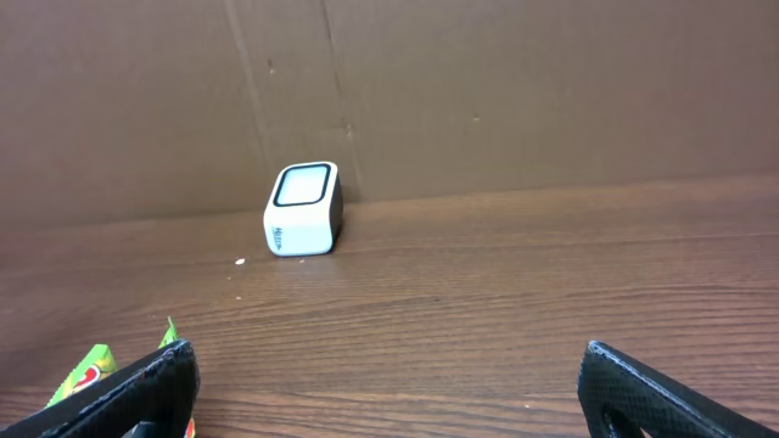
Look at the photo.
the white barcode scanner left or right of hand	left
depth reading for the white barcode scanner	50.1 cm
